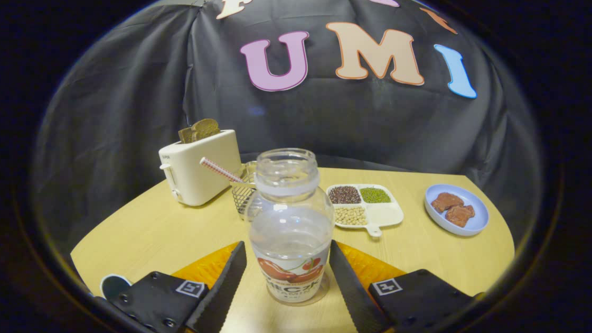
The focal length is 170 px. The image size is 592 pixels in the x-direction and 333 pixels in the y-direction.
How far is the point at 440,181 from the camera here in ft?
1.285

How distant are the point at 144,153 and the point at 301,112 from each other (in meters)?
0.756

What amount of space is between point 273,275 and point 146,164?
2.853 feet

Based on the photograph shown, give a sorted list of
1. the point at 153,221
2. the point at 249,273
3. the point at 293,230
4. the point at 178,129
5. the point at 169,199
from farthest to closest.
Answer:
the point at 178,129, the point at 169,199, the point at 153,221, the point at 249,273, the point at 293,230

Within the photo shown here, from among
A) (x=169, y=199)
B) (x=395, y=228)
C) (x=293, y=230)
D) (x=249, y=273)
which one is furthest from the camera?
(x=169, y=199)

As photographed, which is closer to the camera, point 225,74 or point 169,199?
point 169,199

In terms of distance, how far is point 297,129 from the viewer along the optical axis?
0.673m

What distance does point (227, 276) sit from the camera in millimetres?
80

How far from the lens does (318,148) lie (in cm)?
68.1

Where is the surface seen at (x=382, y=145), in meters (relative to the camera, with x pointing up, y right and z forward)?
(0.094, 0.322, 0.587)

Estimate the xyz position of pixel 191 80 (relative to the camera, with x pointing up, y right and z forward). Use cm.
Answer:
(54.3, -54.6, 69.3)

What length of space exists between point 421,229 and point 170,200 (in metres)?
0.620

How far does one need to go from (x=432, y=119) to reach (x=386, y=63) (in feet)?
0.923

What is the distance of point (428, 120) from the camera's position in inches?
18.67

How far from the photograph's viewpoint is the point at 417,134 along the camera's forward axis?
51.3 cm

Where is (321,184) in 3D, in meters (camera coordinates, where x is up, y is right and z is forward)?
(-0.050, 0.064, 0.429)

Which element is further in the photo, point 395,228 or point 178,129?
point 178,129

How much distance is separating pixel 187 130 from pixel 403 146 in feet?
2.328

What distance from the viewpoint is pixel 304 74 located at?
56.0cm

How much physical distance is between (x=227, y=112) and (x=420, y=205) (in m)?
0.831

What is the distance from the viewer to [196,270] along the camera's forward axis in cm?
7.7

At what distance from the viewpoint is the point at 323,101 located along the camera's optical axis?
58.9 centimetres
